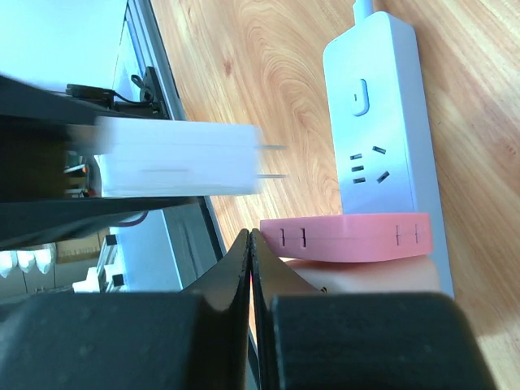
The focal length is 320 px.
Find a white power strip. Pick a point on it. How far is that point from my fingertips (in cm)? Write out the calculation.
Where the fingertips would meet: pixel (254, 236), depth ≈ 14.9 cm
White power strip: pixel (385, 162), depth ≈ 15.1 cm
Forward = object depth - fingertip depth = 15.1 - 14.9 = 0.2 cm
Right of the fingertips ≈ 6.3 cm
Down from the fingertips ≈ -3.6 cm
Straight-line distance = √(forward² + right² + down²) = √(0.2² + 6.3² + (-3.6)²) = 7.3 cm
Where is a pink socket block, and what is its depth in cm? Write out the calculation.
Location: (354, 237)
Edges: (345, 214), (347, 261)
Apparent size = √((347 - 345)² + (261 - 214)²) = 47 px
Real size ≈ 1.6 cm
Distance = focal length × real size / apparent size = 320 × 1.6 / 47 = 10.9 cm
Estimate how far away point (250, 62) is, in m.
0.287
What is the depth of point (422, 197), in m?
0.141
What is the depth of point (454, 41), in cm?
14.7
